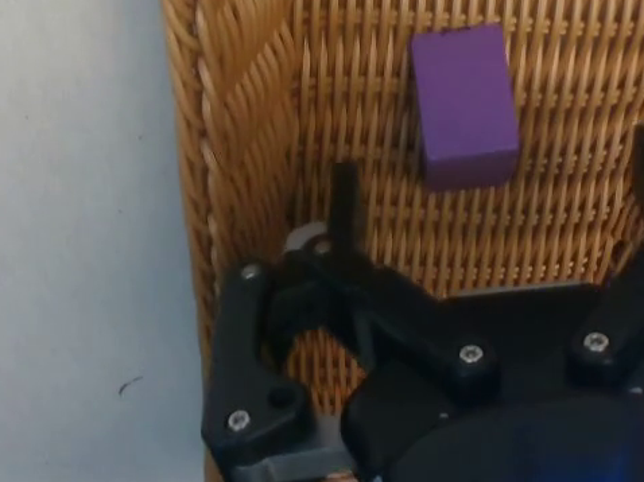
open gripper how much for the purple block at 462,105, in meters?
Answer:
About 0.030 meters.
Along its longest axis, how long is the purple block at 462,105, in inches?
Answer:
About 2.1 inches.
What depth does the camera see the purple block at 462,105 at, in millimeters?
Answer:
About 259 millimeters.
